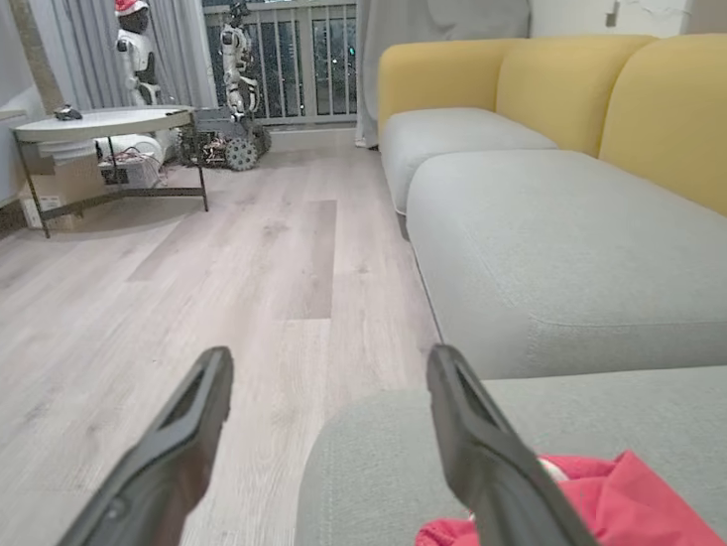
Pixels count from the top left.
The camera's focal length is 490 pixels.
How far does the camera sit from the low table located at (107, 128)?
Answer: 76.2 inches
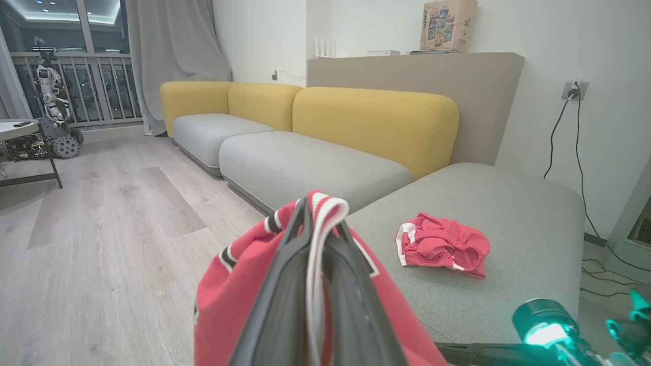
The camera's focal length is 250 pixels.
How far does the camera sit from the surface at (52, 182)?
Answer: 66.2 inches
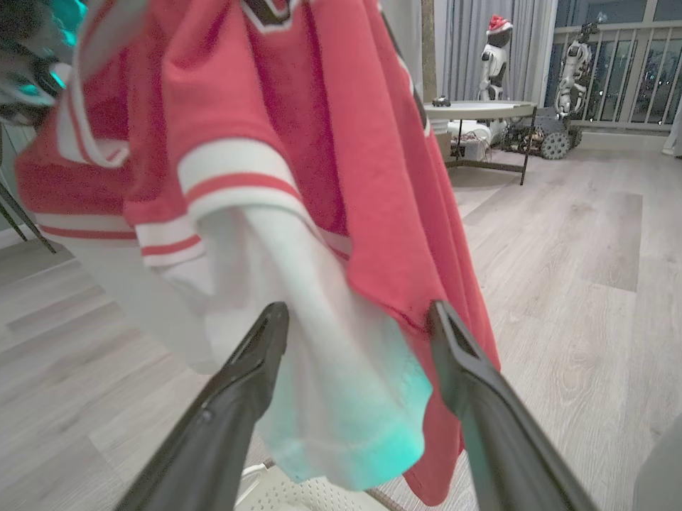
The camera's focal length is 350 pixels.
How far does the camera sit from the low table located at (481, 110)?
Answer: 75.7 inches
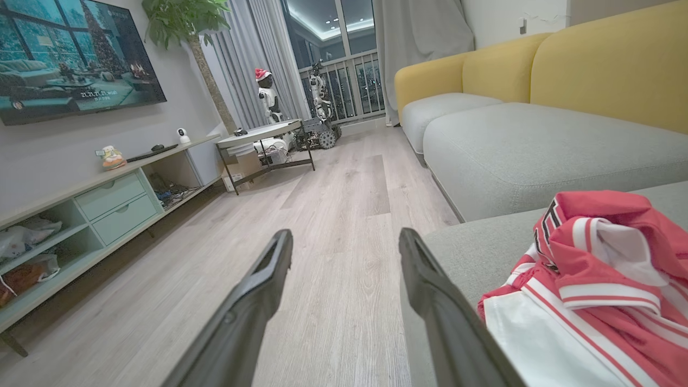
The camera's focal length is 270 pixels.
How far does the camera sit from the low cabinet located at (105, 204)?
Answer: 56.8 inches
